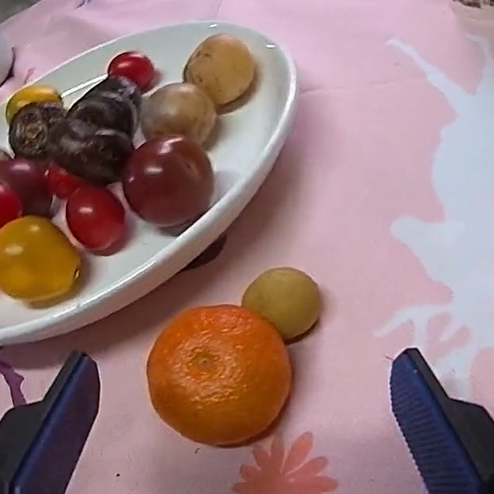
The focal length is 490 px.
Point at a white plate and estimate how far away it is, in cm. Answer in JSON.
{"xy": [141, 269], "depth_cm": 16.6}
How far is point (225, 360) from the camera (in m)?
0.14
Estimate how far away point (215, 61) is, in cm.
25.0
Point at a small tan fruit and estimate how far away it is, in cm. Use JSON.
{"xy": [283, 295], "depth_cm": 16.3}
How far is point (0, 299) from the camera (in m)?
0.22
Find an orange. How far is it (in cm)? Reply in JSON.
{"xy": [216, 363], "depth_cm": 14.2}
